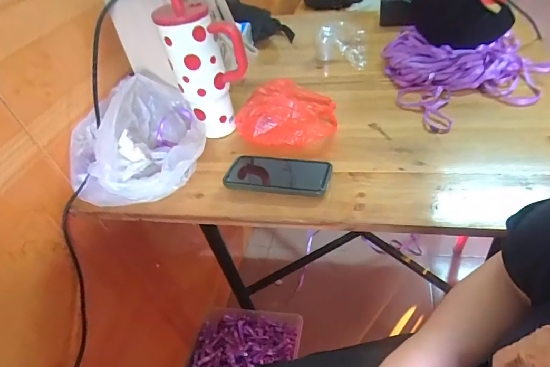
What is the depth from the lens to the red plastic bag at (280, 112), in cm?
66.4
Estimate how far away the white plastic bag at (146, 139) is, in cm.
59.8
